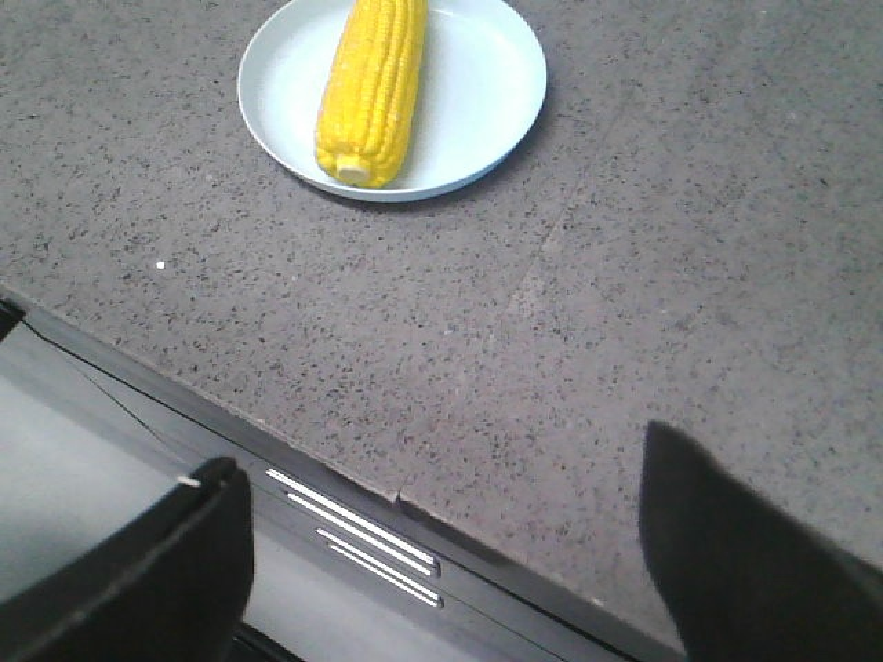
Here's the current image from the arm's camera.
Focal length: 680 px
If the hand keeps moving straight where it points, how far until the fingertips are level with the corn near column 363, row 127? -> 10.6 inches
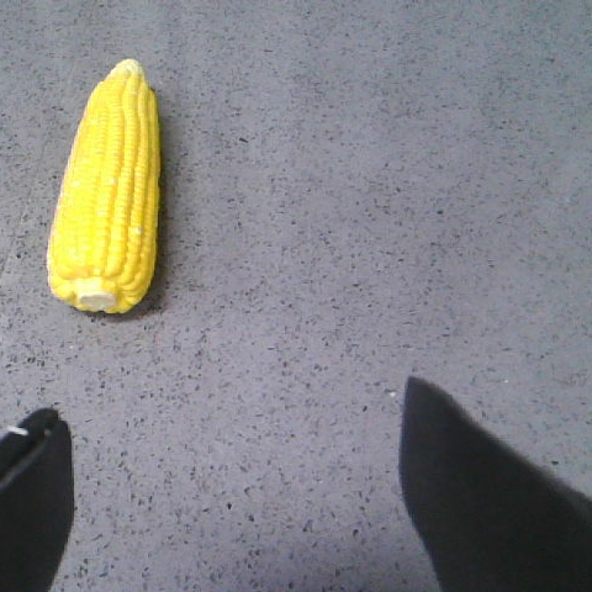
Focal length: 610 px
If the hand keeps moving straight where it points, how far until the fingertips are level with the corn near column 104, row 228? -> 6.9 inches
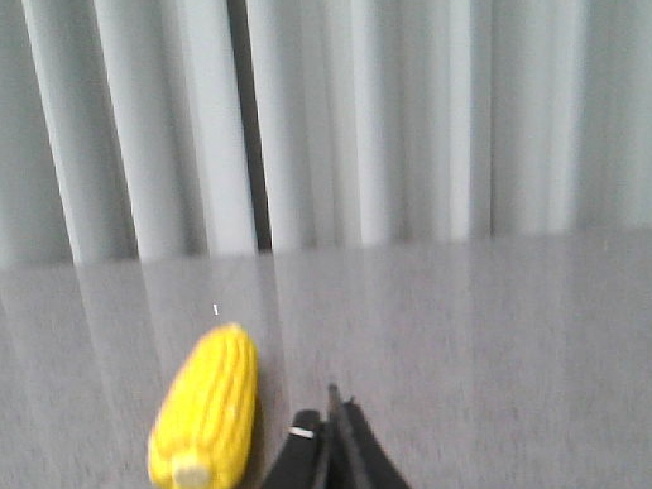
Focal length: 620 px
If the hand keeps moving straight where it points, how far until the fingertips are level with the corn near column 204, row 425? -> 6.7 inches
